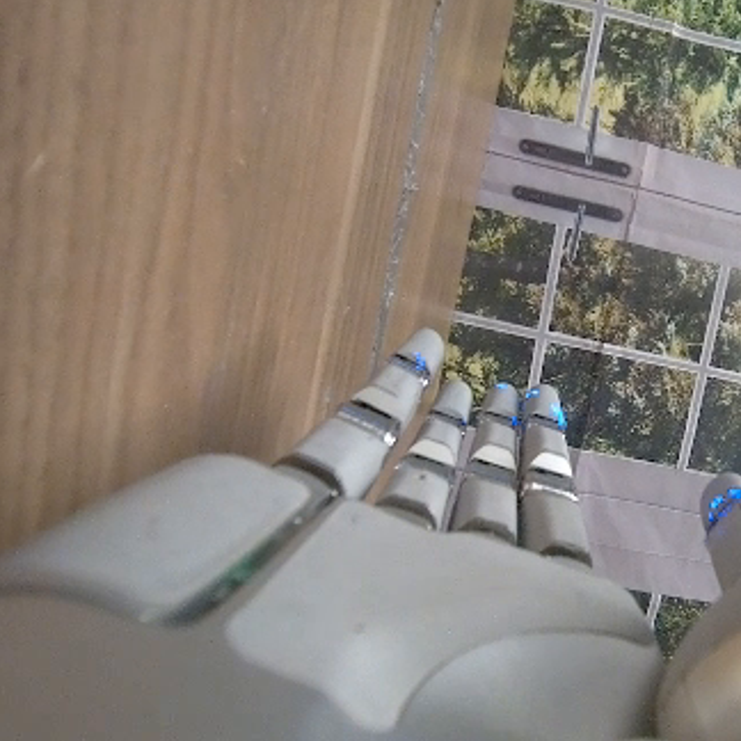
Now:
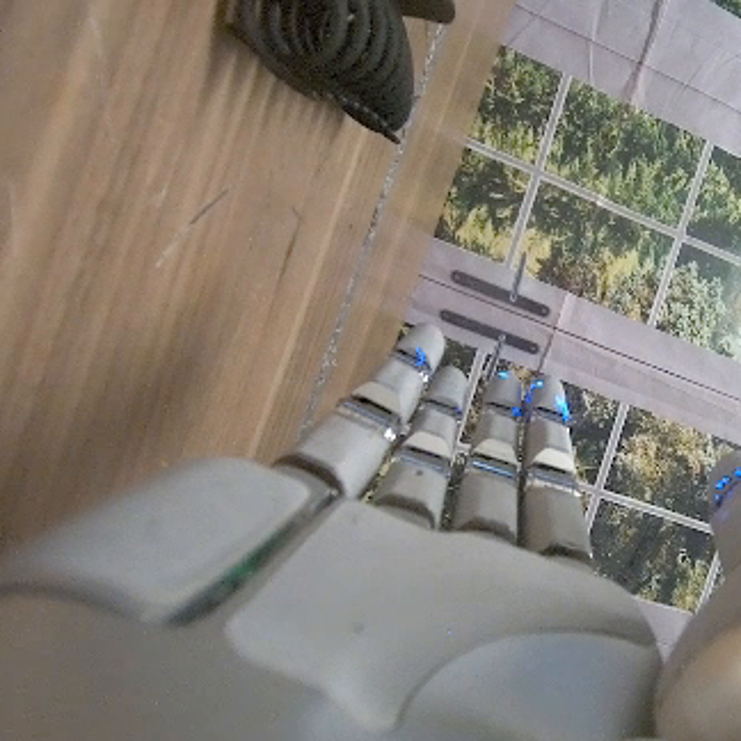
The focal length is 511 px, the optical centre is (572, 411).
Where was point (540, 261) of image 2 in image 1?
[614, 114]
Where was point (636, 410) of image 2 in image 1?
[739, 272]
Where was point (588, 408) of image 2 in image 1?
[684, 275]
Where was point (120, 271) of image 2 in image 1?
out of view
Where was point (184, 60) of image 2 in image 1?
out of view
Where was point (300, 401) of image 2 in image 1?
[385, 219]
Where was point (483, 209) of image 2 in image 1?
[545, 63]
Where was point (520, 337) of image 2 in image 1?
[601, 204]
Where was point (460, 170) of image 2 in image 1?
[516, 23]
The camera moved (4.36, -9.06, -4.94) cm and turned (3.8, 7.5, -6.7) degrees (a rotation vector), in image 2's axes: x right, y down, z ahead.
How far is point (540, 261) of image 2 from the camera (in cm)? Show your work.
Match in image 1: (614, 114)
Lens distortion: small, but non-square pixels can throw off triangulation
Estimated depth ≈ 63.9 cm
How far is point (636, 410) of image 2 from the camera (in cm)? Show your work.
Match in image 1: (739, 272)
Lens distortion: small, but non-square pixels can throw off triangulation
Estimated depth ≈ 67.9 cm
